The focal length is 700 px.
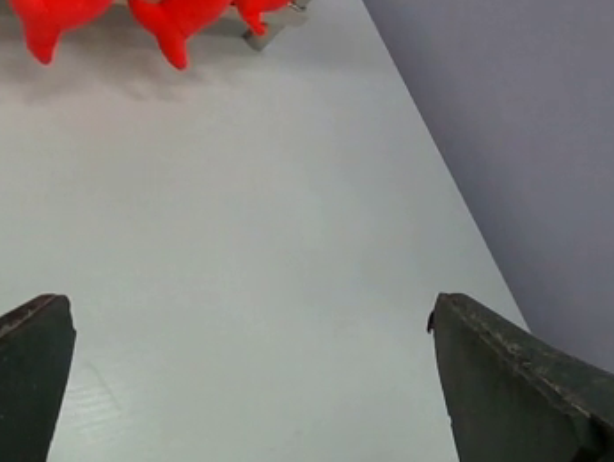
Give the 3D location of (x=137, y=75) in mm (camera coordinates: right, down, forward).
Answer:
(-140, -128, 565)

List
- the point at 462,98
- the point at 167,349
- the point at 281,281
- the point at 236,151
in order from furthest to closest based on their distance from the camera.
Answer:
the point at 462,98, the point at 236,151, the point at 281,281, the point at 167,349

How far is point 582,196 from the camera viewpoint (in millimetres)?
817

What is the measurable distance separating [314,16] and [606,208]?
40.4 centimetres

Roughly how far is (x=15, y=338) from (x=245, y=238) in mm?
445

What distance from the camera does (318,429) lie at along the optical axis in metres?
0.517

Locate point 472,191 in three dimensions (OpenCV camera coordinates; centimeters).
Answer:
(21.3, -5.2, 90.4)

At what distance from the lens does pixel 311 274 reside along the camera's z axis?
23.48 inches

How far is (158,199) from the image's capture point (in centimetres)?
51.6

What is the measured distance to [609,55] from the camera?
2.587 feet

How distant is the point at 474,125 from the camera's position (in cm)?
89.7

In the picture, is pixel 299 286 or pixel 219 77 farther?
pixel 219 77

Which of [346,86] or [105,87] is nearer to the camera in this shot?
[105,87]

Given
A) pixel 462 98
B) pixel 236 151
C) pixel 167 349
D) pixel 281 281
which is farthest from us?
pixel 462 98

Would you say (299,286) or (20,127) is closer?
(20,127)

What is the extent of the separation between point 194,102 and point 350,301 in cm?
22.1

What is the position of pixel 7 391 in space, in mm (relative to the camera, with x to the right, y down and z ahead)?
(-50, 27, 113)

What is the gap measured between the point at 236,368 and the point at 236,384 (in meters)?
0.012

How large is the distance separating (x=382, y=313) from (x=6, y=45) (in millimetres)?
383

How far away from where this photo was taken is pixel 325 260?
0.619 meters

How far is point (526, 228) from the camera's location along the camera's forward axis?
33.96 inches

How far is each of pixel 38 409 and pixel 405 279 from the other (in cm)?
58.2

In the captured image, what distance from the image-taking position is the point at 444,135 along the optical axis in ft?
3.036
